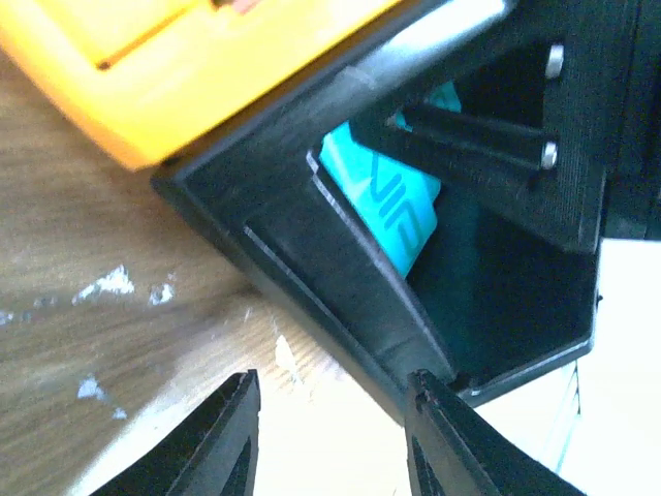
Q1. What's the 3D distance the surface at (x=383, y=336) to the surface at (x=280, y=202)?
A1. 4.8 cm

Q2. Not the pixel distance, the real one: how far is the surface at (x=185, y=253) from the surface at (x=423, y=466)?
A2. 7.7 cm

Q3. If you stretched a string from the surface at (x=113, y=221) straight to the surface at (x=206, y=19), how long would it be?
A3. 5.2 cm

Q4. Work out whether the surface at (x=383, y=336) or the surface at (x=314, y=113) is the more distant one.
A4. the surface at (x=383, y=336)

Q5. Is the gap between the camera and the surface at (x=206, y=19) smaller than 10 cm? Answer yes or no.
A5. yes

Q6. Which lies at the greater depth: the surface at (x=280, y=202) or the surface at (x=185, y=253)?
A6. the surface at (x=185, y=253)

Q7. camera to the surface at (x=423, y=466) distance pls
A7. 8.6 cm

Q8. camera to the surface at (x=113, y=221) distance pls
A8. 9.3 cm

